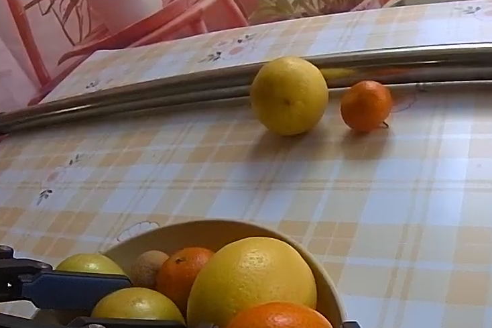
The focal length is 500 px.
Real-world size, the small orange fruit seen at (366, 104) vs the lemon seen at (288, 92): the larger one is the lemon.
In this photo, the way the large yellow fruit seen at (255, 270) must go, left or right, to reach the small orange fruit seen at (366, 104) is right.
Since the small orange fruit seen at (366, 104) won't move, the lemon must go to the right in the image to meet it.
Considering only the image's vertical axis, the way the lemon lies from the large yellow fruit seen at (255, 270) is up.
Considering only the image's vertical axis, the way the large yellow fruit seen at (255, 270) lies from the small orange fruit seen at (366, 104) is down.
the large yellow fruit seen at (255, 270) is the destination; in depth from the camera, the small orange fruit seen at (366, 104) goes closer
